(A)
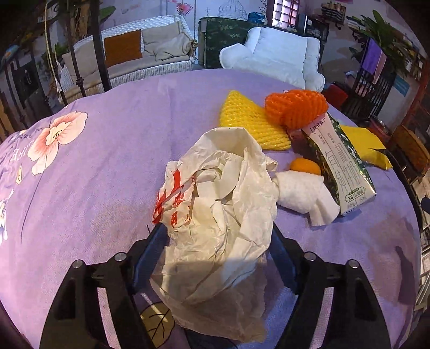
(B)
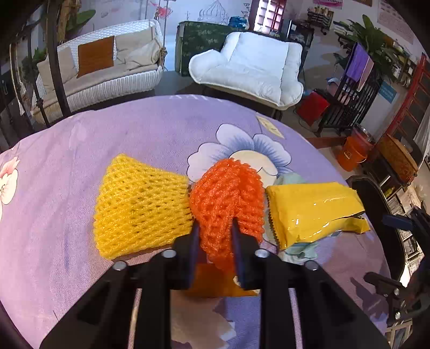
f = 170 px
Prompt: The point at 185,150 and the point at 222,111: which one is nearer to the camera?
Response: point at 185,150

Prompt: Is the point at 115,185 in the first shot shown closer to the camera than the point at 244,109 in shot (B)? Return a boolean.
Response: true

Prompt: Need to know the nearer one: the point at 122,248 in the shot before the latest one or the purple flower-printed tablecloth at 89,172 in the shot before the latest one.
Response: point at 122,248 in the shot before the latest one

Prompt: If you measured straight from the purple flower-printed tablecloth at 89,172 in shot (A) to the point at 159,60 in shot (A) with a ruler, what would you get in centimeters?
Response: 118.4

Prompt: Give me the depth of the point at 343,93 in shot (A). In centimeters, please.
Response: 105.2

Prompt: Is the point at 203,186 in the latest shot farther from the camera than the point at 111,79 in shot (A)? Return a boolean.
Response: false

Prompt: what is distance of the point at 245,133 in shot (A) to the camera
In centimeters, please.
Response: 11.7

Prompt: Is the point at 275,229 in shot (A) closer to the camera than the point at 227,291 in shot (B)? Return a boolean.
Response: true

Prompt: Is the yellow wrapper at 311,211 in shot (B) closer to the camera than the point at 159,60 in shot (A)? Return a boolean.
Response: true

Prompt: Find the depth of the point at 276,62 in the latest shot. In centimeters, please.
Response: 121.4

